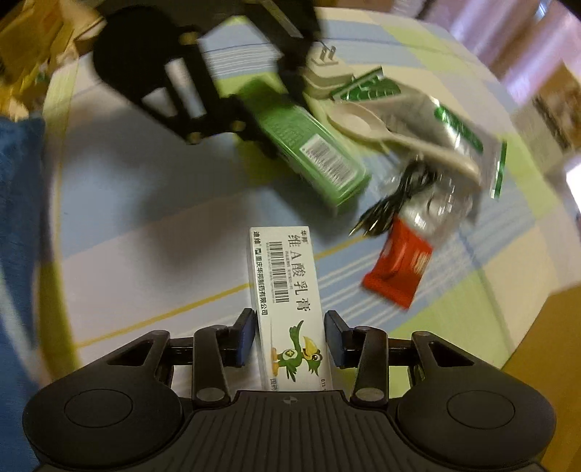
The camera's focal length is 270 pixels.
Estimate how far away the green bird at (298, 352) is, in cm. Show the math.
True size ≈ 2.4 cm
Opposite edges: (272, 368), (315, 344)
Size in pixels = √((315 - 272)² + (368 - 344)²) = 49 px
Depth = focal length · true size / size in pixels = 270 · 2.4 / 49 = 13.2 cm
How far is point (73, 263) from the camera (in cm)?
15.3
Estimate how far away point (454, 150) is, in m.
0.184
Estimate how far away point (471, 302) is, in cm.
19.5
